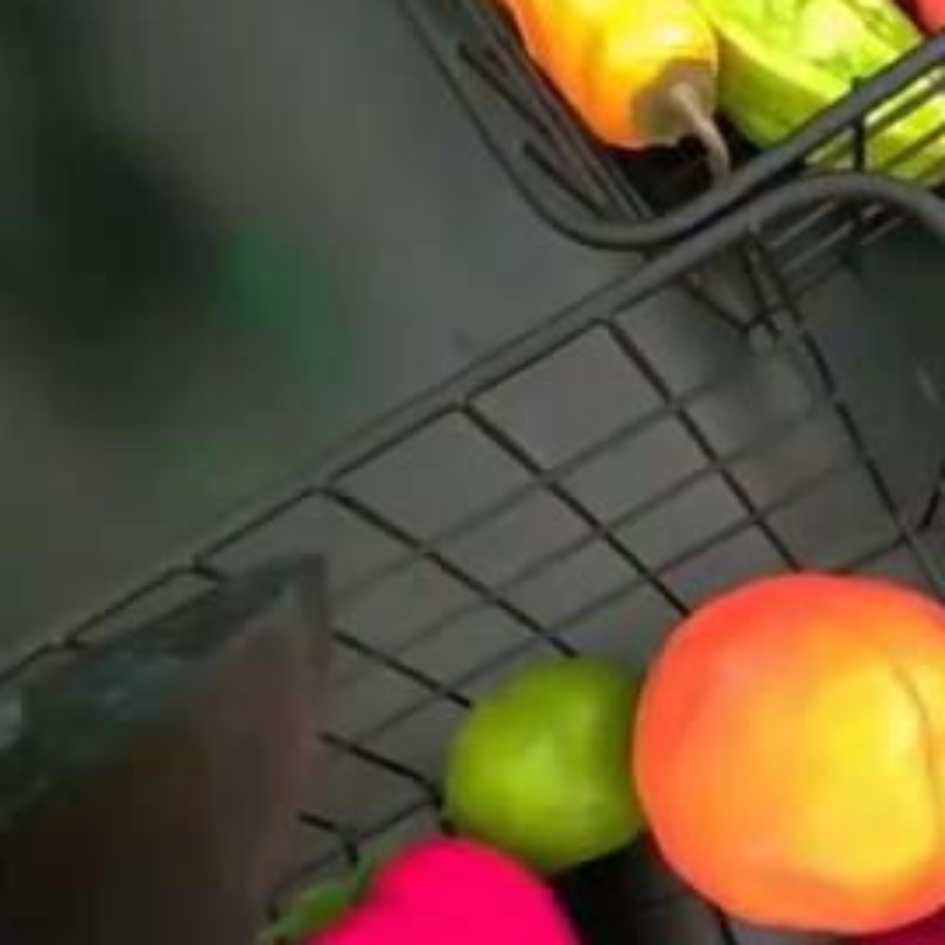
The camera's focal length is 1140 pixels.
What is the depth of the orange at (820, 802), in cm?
21.6
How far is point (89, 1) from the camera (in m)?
0.445
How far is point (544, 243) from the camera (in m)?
0.346
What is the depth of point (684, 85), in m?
0.280
